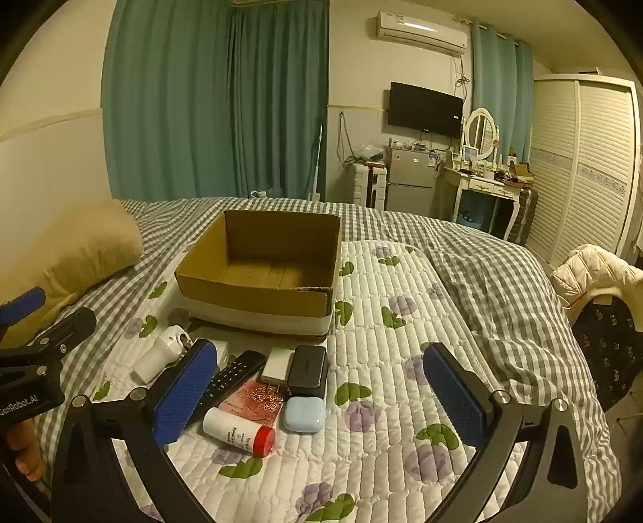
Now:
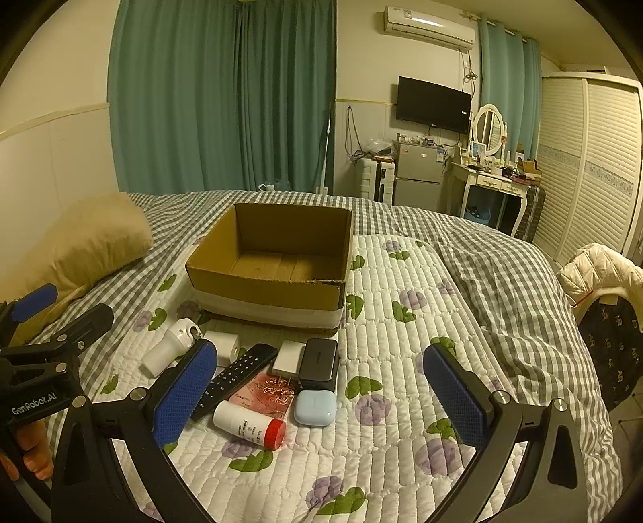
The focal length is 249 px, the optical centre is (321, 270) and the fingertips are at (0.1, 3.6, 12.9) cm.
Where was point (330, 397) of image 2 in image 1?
[319, 403]
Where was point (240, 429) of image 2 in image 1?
[229, 436]
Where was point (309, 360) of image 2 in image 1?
[297, 367]
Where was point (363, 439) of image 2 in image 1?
[353, 445]
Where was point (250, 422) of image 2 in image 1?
[239, 429]
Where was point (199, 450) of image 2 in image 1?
[190, 457]
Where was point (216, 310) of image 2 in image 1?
[205, 317]
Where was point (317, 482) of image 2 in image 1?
[307, 488]
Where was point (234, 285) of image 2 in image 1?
[223, 292]
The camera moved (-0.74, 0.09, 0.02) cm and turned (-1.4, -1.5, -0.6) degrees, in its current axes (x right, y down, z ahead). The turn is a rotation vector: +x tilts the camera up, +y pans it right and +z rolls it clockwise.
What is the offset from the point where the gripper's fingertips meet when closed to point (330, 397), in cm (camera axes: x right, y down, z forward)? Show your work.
In image 1: (319, 403)
Lens distortion: too large to triangulate
Depth by eye: about 26.3 cm
Right of the camera: about 1.1 cm
Down from the camera: about 14.7 cm
Offset = (right, down, depth) - fingertips = (1.1, 14.7, 26.3) - (0.1, 3.6, 12.9) = (1.0, 11.1, 13.4) cm
Would the fingertips close on that exact spot? no
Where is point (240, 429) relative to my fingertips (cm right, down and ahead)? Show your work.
In image 1: (229, 436)
Lens distortion: too large to triangulate
Depth by eye: about 21.0 cm
Right of the camera: about -8.4 cm
Down from the camera: about 16.5 cm
Offset = (right, down, depth) - fingertips = (-8.4, 16.5, 21.0) - (0.1, 3.6, 12.9) = (-8.5, 12.9, 8.1) cm
Would the fingertips close on that exact spot? no
